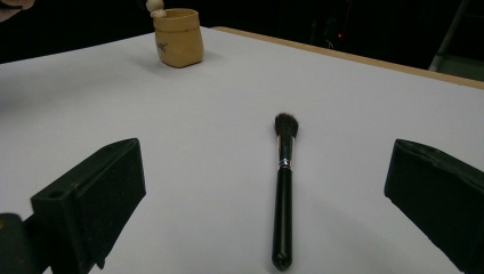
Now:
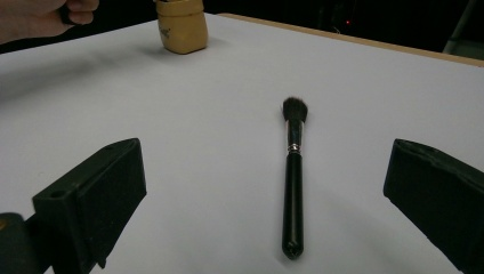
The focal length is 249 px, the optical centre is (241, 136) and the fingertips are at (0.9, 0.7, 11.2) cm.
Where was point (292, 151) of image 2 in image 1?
[282, 165]
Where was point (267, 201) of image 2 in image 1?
[258, 213]
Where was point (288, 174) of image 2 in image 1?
[278, 188]
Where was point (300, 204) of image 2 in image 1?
[290, 217]
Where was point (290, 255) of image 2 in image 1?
[279, 266]
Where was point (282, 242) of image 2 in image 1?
[272, 254]
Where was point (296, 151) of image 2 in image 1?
[286, 166]
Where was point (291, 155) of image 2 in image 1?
[282, 170]
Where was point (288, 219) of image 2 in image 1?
[278, 232]
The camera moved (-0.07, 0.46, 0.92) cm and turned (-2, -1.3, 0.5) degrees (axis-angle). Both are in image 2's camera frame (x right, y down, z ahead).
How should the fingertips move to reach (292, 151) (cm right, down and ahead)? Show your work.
Match in image 1: (282, 165)
Lens distortion: small
Without the rotation = (282, 165) rotated by (2, 1.3, -0.5) degrees = (288, 156)
Parallax in y = 156 - 151 = 5 px, too small to triangulate
Depth by eye: about 18.6 cm
Right of the camera = (x - centre x) * depth / focal length = (292 - 241) * 18.6 / 249 = 3.8 cm
Down from the camera = (y - centre y) * depth / focal length = (151 - 136) * 18.6 / 249 = 1.1 cm
From the fingertips = (right, down, depth) - fingertips = (3.8, 1.1, 18.6) - (0.9, 0.7, 11.2) = (2.9, 0.4, 7.4) cm
Would the fingertips close on that exact spot? no
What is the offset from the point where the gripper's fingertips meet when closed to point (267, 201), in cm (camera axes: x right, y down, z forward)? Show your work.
Match in image 1: (258, 213)
Lens distortion: small
Without the rotation = (258, 213) rotated by (2, 1.3, -0.5) degrees = (264, 204)
Parallax in x = 264 - 267 = -3 px, too small to triangulate
Depth by eye: about 16.5 cm
Right of the camera = (x - centre x) * depth / focal length = (267 - 241) * 16.5 / 249 = 1.7 cm
Down from the camera = (y - centre y) * depth / focal length = (201 - 136) * 16.5 / 249 = 4.3 cm
From the fingertips = (right, down, depth) - fingertips = (1.7, 4.3, 16.5) - (0.9, 0.7, 11.2) = (0.8, 3.6, 5.3) cm
Would the fingertips close on that exact spot? no
